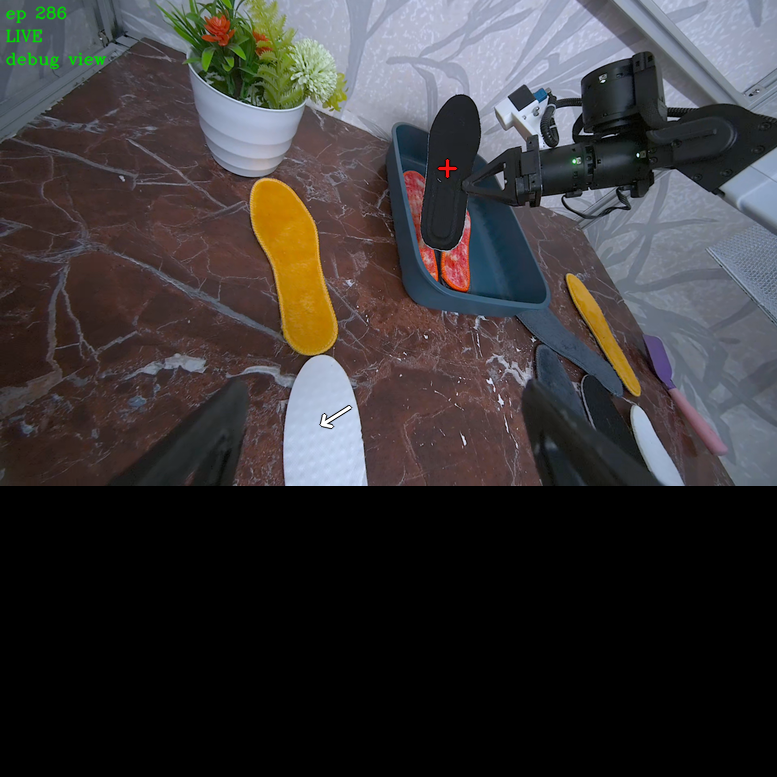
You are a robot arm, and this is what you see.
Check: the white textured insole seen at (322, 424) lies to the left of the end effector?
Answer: yes
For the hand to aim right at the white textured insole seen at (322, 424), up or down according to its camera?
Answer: down
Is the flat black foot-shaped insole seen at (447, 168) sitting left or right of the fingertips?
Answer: right
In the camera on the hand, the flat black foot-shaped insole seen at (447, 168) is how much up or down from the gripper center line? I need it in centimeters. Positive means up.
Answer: +0.1
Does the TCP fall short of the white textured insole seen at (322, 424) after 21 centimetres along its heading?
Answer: no
